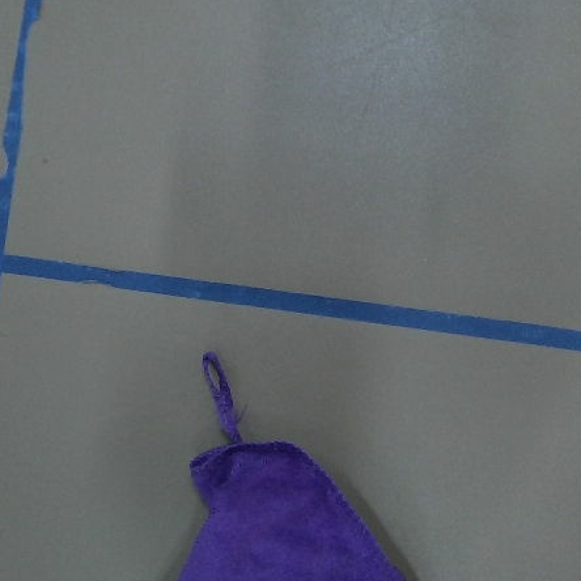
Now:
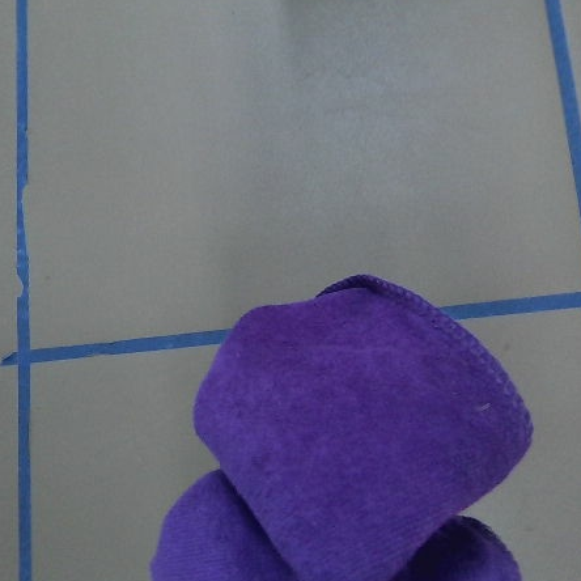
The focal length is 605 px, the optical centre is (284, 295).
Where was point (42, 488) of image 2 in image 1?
out of view
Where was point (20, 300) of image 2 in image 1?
[1, 183]
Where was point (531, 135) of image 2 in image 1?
out of view
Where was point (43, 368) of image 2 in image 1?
[18, 283]
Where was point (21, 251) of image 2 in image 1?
[13, 115]
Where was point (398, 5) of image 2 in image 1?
out of view
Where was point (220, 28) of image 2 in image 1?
out of view
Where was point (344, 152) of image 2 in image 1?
[498, 80]
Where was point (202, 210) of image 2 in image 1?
[278, 115]
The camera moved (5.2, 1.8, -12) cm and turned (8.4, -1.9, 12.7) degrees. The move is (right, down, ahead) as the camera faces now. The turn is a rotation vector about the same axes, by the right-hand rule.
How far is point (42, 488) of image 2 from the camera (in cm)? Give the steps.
In image 1: out of view, so can't triangulate
Estimated depth ≈ 43.3 cm
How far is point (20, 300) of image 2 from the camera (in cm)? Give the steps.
In image 1: (1, 183)
Lens distortion: small
With the camera's turn undone = (1, 183) rotated by (-8.4, 1.9, -12.7) degrees = (20, 334)
Parallax in y = 334 - 300 = 34 px
Pixels from centre = 334 - 295 = 39 px
Depth = (focal length · move down - pixels from centre · move ahead) / parallax = (605 · 1.8 - 39 · (-12)) / 34 = (1089 - (-468)) / 34 = 1557 / 34 = 45.8 cm
